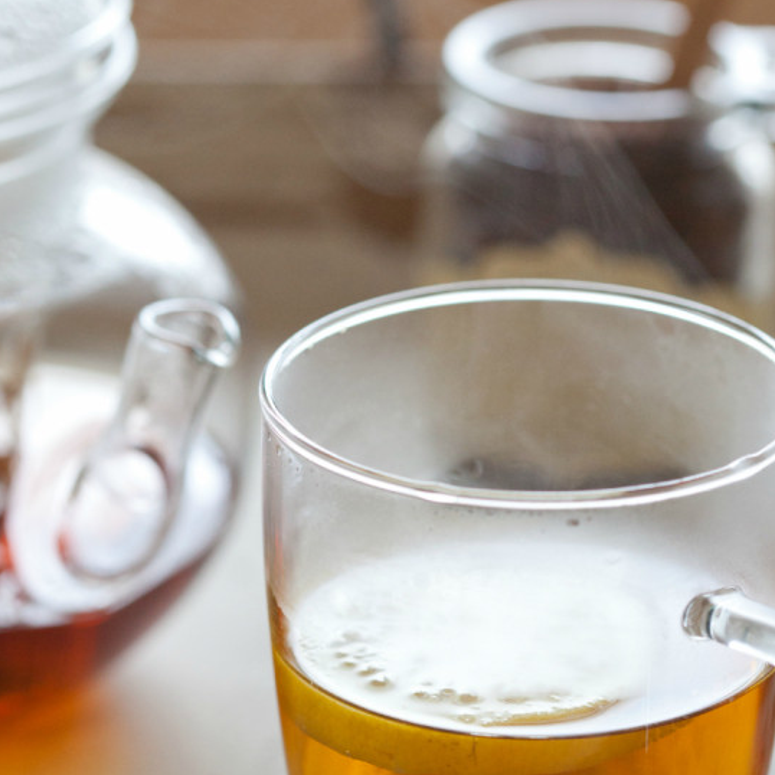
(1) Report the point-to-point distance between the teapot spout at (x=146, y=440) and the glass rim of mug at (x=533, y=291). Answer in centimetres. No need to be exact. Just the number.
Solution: 9
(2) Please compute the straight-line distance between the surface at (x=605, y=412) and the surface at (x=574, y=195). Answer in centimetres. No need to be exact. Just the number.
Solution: 17
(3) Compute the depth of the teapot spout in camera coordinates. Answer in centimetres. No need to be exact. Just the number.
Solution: 49
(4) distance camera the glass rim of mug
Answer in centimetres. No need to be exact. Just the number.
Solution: 43
